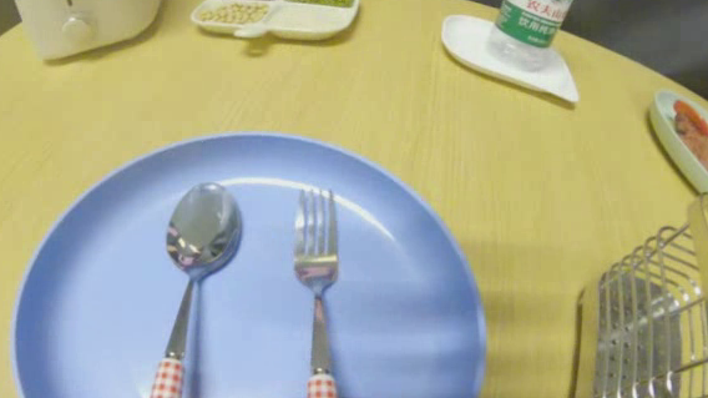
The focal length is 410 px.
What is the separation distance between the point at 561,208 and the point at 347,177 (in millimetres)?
153

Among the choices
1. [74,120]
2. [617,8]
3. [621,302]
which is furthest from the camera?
[617,8]

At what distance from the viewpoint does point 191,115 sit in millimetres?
277

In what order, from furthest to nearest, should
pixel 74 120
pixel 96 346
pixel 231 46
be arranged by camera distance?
1. pixel 231 46
2. pixel 74 120
3. pixel 96 346

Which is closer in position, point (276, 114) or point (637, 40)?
point (276, 114)

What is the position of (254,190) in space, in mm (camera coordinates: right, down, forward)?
(-55, -6, 224)

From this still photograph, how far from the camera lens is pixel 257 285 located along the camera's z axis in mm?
189

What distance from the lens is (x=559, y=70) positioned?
384 millimetres

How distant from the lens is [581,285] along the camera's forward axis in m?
0.221

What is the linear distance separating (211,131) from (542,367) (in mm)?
266

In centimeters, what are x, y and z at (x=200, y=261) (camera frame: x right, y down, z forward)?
(-7.5, 3.4, 18.6)

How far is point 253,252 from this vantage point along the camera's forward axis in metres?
0.200

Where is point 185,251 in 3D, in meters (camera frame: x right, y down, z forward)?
(-0.083, 0.028, 0.187)

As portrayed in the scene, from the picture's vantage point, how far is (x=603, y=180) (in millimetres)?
287

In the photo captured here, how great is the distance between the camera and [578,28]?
52.6 cm

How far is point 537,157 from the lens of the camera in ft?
0.951

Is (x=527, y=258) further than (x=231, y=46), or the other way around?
(x=231, y=46)

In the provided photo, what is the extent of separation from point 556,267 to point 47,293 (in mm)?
284

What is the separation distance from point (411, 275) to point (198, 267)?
4.13 inches

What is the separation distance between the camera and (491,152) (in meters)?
0.285

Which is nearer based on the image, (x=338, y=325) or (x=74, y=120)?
(x=338, y=325)

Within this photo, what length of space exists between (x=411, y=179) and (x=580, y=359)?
16.0cm

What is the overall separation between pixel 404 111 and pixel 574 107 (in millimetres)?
185
